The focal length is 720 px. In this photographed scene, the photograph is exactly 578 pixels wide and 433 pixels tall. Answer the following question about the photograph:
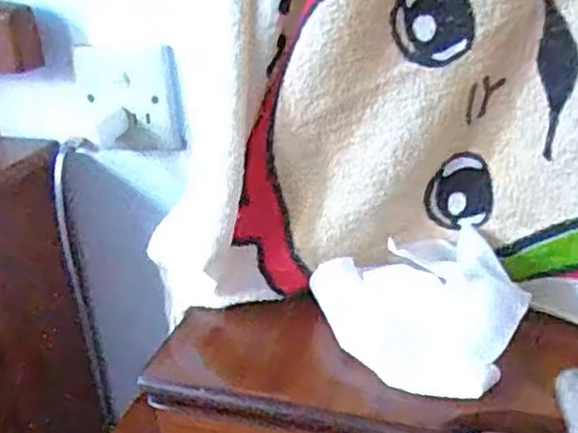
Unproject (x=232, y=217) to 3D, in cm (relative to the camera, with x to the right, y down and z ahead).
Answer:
(-3.6, 0.1, 45.3)

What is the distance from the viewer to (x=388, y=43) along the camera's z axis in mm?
424

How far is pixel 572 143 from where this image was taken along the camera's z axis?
1.464ft

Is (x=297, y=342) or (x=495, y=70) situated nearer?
(x=495, y=70)

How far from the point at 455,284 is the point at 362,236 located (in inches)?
2.66

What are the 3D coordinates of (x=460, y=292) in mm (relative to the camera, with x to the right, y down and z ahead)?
(107, 47, 446)

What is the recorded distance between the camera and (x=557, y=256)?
0.480 m

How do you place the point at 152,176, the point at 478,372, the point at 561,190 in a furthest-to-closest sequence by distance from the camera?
the point at 152,176 > the point at 561,190 > the point at 478,372

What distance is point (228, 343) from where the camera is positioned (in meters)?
0.513

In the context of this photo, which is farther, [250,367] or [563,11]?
[250,367]

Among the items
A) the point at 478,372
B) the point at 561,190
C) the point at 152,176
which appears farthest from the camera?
the point at 152,176

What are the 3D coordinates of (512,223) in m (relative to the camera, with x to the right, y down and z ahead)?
(0.150, 0.005, 0.481)

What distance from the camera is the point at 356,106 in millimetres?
443

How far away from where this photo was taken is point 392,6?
0.413 m

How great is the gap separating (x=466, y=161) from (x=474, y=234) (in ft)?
0.167

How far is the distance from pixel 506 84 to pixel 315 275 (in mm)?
175

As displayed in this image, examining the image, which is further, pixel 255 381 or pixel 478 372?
pixel 255 381

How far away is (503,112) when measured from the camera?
1.490 feet

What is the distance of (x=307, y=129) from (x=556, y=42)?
6.22 inches

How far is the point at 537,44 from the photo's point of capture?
1.427 feet

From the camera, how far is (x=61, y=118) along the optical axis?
0.595 metres

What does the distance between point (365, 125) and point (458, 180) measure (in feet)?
0.261
